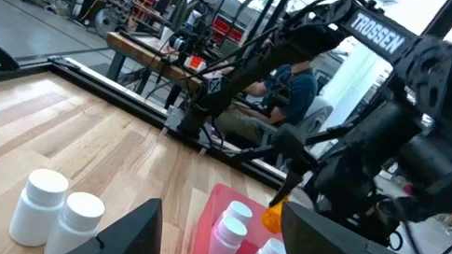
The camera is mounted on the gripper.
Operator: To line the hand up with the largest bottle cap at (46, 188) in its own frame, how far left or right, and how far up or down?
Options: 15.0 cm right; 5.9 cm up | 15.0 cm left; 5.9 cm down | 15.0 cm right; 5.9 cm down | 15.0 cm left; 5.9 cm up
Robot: 15.0 cm left; 5.9 cm down
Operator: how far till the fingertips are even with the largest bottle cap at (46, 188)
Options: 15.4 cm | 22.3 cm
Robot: 15.4 cm
